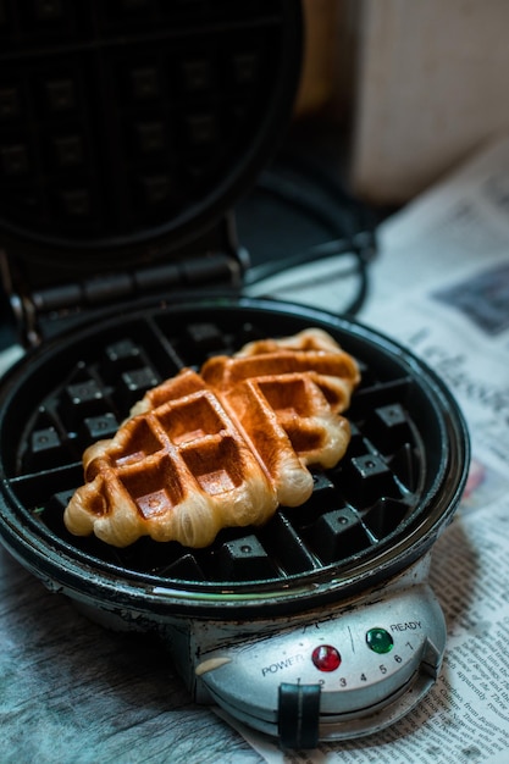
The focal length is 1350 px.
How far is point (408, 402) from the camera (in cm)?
68.5
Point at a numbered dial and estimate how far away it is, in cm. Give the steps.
Pixel: (333, 660)
Edges: (211, 692), (443, 631)
Apparent span = √((443 - 211)² + (692 - 631)²) = 240 px
Real span ≈ 10.0 cm
Depth = focal length × real span / apparent span = 1350 × 10.0 / 240 = 56.2 cm
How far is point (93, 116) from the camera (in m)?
0.730
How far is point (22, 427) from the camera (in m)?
0.678
